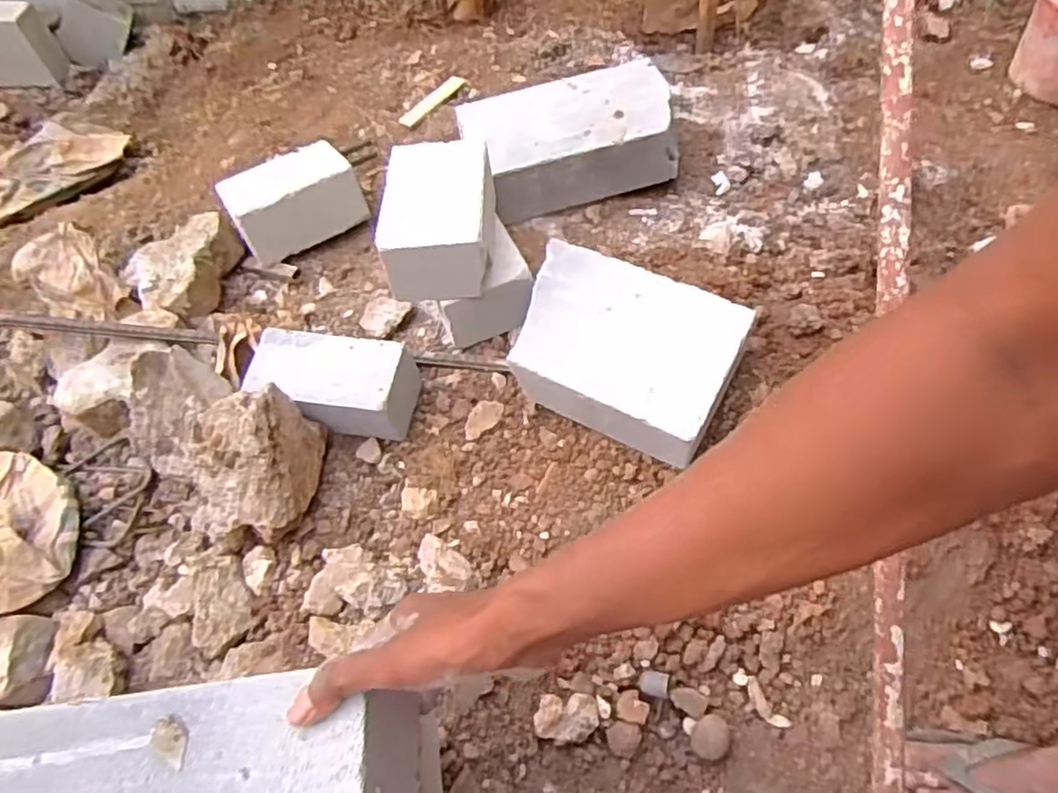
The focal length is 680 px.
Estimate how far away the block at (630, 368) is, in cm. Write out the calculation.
Opposite edges: (526, 315), (725, 392)
Physical size ≈ 27.3 cm
Apparent size = √((725 − 526)² + (392 − 315)²) = 213 px
Distance = focal length × physical size ÷ apparent size = 680 × 27.3 ÷ 213 = 87.2 cm
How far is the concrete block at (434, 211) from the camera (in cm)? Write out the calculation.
Opposite edges: (434, 142), (434, 300)
Physical size ≈ 20.4 cm
Apparent size = 300 − 142 = 158 px
Distance = focal length × physical size ÷ apparent size = 680 × 20.4 ÷ 158 = 87.8 cm
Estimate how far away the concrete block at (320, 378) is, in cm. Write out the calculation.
Opposite edges: (247, 370), (419, 395)
Physical size ≈ 22.6 cm
Apparent size = √((419 − 247)² + (395 − 370)²) = 174 px
Distance = focal length × physical size ÷ apparent size = 680 × 22.6 ÷ 174 = 88.3 cm
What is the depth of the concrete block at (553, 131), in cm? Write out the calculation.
Opposite edges: (460, 137), (667, 82)
Physical size ≈ 34.1 cm
Apparent size = √((667 − 460)² + (137 − 82)²) = 214 px
Distance = focal length × physical size ÷ apparent size = 680 × 34.1 ÷ 214 = 108.4 cm
